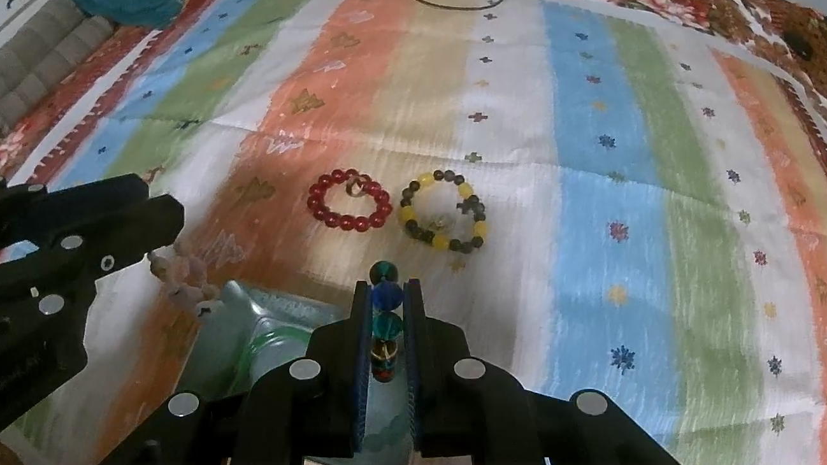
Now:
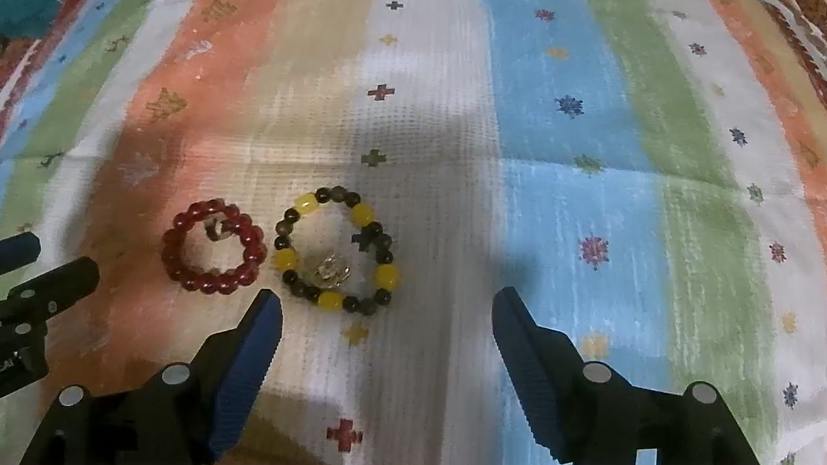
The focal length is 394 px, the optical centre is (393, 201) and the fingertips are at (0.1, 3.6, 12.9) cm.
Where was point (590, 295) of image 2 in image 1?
[615, 259]
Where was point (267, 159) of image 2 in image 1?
[394, 149]
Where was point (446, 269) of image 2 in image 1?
[519, 232]
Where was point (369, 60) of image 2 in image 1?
[468, 96]
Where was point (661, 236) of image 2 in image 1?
[665, 230]
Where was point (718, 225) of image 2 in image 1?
[710, 231]
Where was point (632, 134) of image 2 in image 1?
[649, 164]
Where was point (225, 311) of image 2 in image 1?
[357, 245]
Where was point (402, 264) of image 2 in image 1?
[491, 225]
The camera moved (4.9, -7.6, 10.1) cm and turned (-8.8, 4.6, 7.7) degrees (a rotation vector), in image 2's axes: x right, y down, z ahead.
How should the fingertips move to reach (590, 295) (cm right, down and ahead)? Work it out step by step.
Match in image 1: (615, 259)
Lens distortion: noticeable, but triangulation still works here
Without the rotation = (615, 259) rotated by (8.8, -4.6, -7.7) degrees = (576, 170)
Parallax in y = 170 - 295 = -125 px
Pixels from centre = 170 - 201 = -31 px
Depth = (focal length * move down - pixels from centre * move ahead) / parallax = (394 * (-7.6) - (-31) * 10.1) / (-125) = (-2994.4 - (-313.1)) / (-125) = -2681.3 / (-125) = 21.5 cm
Right of the camera: about 12.1 cm
Down from the camera: about 5.7 cm
From the fingertips = (right, down, depth) - fingertips = (12.1, 5.7, 21.5) - (0.1, 3.6, 12.9) = (12.0, 2.1, 8.6) cm
Would closing now pinch that exact spot? no
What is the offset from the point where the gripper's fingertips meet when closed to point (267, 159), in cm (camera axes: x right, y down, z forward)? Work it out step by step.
Match in image 1: (394, 149)
Lens distortion: too large to triangulate
Depth by eye: about 26.2 cm
Right of the camera: about -8.7 cm
Down from the camera: about -2.9 cm
From the fingertips = (right, down, depth) - fingertips = (-8.7, -2.9, 26.2) - (0.1, 3.6, 12.9) = (-8.8, -6.5, 13.3) cm
Would closing now pinch that exact spot? no
